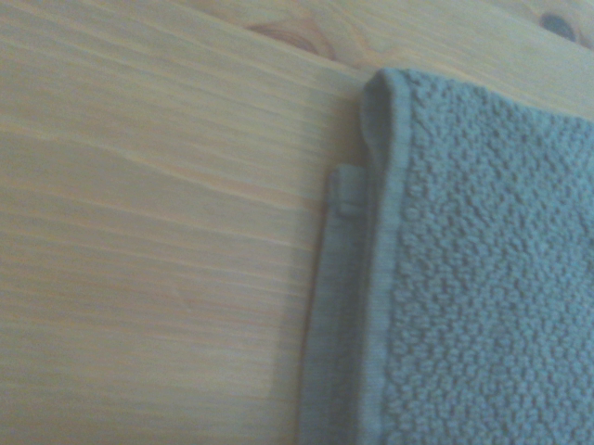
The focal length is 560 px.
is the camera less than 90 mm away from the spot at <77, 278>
nope
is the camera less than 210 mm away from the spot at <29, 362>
yep
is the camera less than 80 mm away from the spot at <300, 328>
nope
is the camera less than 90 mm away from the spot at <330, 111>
nope
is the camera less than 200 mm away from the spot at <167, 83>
yep
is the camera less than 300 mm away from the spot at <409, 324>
yep
